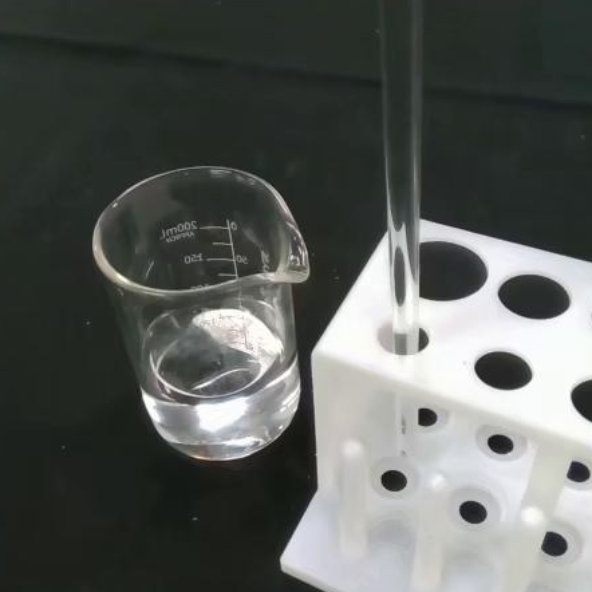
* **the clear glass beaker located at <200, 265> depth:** 13.0 inches.
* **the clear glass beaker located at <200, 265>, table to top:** 3.9 inches.
